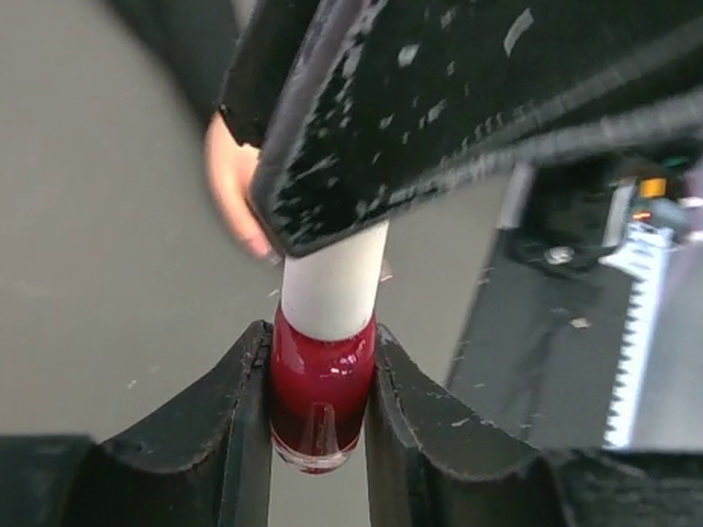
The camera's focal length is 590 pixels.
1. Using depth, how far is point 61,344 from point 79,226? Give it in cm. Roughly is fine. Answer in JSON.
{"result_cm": 8}
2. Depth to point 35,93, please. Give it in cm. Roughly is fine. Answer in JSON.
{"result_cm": 44}
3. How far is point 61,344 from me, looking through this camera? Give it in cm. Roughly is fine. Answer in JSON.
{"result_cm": 38}
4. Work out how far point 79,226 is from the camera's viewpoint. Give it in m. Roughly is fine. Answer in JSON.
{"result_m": 0.41}
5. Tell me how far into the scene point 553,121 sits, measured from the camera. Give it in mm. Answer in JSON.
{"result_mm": 76}
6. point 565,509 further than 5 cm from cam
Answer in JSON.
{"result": false}
